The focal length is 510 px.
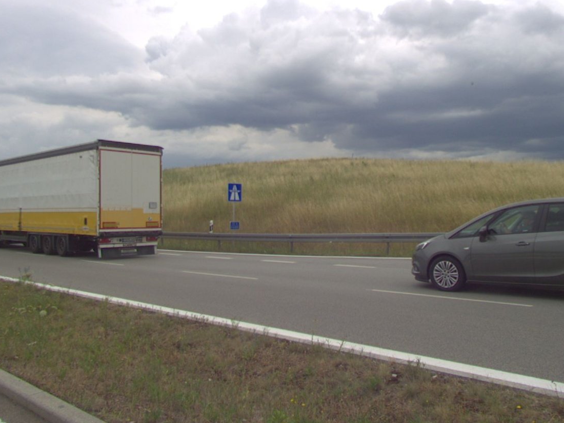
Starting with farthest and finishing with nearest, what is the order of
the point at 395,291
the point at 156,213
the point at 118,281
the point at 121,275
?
1. the point at 156,213
2. the point at 121,275
3. the point at 118,281
4. the point at 395,291

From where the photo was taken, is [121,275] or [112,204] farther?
[112,204]

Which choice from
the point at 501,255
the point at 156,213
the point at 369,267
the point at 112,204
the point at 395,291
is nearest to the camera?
the point at 501,255

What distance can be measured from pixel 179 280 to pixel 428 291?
561cm

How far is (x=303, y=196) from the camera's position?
35.6m

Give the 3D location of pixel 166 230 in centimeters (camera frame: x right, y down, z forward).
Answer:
(-416, 67, 1839)

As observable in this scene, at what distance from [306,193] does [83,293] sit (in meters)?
27.7

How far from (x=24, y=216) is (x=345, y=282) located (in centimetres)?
1641

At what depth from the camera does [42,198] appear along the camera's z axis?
2037cm

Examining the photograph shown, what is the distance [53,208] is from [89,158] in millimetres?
3397

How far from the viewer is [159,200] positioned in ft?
59.2

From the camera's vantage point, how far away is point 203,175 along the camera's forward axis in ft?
175

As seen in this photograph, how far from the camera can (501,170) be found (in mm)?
37719

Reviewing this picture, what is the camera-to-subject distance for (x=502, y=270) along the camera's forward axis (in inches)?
339

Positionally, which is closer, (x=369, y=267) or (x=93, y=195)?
(x=369, y=267)

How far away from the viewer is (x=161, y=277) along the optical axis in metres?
12.4

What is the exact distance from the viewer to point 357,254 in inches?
727

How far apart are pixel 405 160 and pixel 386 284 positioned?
37869 mm

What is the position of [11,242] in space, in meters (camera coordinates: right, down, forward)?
(-12.98, 1.43, 24.49)

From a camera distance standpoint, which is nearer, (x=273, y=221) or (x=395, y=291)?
(x=395, y=291)

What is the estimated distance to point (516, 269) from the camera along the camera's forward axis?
8.41 metres

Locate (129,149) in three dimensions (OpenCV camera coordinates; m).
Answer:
(-5.14, -2.03, 17.22)

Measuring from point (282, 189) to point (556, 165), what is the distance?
21904 millimetres
